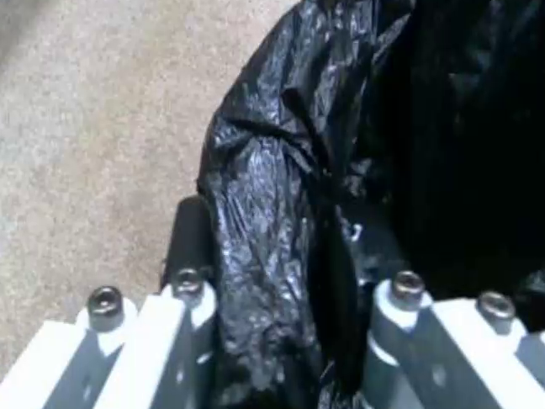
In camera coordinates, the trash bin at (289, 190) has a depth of 4.8 inches.
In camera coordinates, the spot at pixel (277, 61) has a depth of 5.3 inches.
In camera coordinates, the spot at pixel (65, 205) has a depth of 13.3 inches.
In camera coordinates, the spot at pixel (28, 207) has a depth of 13.2 inches.
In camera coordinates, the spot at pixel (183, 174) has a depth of 14.2 inches.
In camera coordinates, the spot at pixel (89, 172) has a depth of 13.8 inches.
